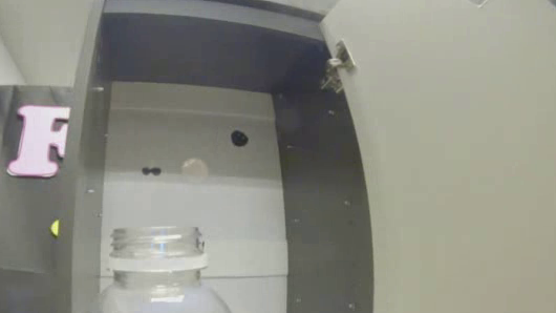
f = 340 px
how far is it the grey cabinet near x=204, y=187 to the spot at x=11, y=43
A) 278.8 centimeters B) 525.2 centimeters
A) 278.8 centimeters
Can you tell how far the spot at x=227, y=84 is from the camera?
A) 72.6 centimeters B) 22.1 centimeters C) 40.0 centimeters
A) 72.6 centimeters
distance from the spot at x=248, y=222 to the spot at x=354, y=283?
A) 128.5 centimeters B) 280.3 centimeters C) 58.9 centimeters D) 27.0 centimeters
D) 27.0 centimeters
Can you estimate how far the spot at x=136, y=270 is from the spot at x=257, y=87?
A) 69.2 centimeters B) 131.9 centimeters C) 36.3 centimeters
A) 69.2 centimeters
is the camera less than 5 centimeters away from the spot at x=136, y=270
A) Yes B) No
B) No
